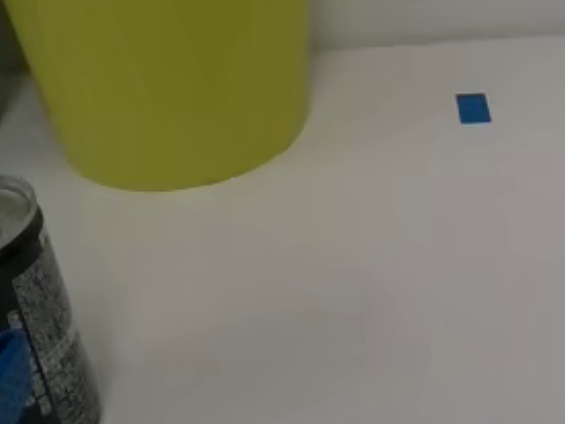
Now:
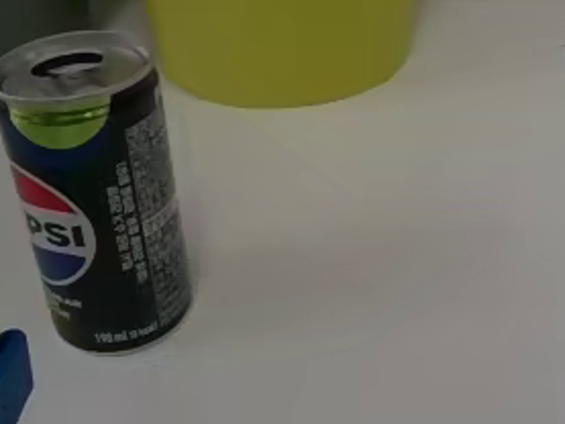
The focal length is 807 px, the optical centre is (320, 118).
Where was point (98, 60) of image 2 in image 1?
out of view
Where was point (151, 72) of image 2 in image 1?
[36, 216]
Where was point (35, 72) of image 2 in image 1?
out of view
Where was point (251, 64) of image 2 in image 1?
[150, 151]
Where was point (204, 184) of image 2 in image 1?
[111, 282]
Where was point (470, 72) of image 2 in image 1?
[366, 132]
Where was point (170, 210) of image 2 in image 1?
[68, 342]
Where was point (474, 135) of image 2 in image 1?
[370, 203]
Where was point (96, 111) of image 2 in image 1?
out of view
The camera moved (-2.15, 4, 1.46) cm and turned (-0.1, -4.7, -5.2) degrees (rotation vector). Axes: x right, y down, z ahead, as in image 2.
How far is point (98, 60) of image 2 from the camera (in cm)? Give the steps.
Same point in image 1: out of view, so can't triangulate
Depth by eye ≈ 26.7 cm
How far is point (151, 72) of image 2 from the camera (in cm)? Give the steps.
Same point in image 1: (36, 216)
Lens distortion: small
Corrected for the turn = (36, 216) rotated by (0.1, 4.7, 5.2) degrees = (101, 190)
Parallax in y = 190 - 72 = 118 px
Pixels from centre = 190 - 118 = 72 px
Depth = (focal length × move down - pixels from centre × move ahead) / parallax = (807 × 4 - 72 × 1.46) / 118 = (3228 - 105.12) / 118 = 3122.88 / 118 = 26.5 cm
